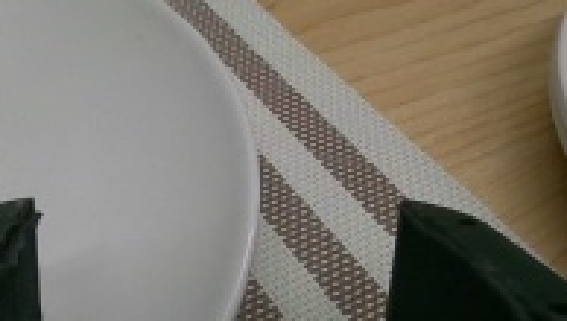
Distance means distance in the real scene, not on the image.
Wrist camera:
* **range pixel (x=510, y=231) to pixel (x=115, y=147):** 9.4 centimeters
* **measured distance pixel (x=170, y=74) to pixel (x=62, y=223):** 4.9 centimeters
* **measured depth of pixel (x=159, y=196):** 13.9 centimeters
* **pixel (x=115, y=147) depth estimate:** 15.0 centimeters
